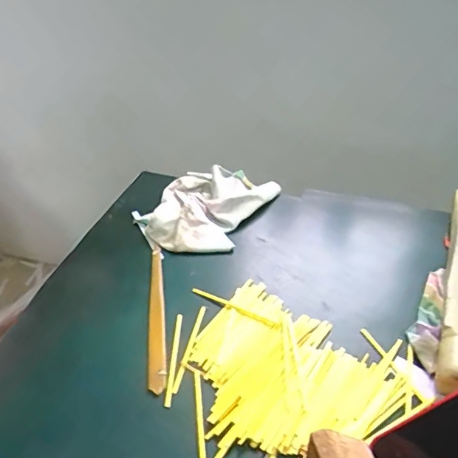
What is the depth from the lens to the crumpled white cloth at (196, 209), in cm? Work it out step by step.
Opposite edges: (131, 214), (280, 187)
Actual size parallel to the image plane ≈ 21.0 cm
Size in pixels = √((280 − 131)² + (214 − 187)²) = 151 px
Focal length ≈ 480 px
Distance from the camera = focal length × actual size / size in pixels = 480 × 21.0 / 151 = 66.8 cm
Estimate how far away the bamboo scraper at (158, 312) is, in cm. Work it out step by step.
Opposite edges: (157, 248), (157, 395)
Actual size parallel to the image plane ≈ 16.0 cm
Size in pixels = 395 − 248 = 147 px
Distance from the camera = focal length × actual size / size in pixels = 480 × 16.0 / 147 = 52.2 cm
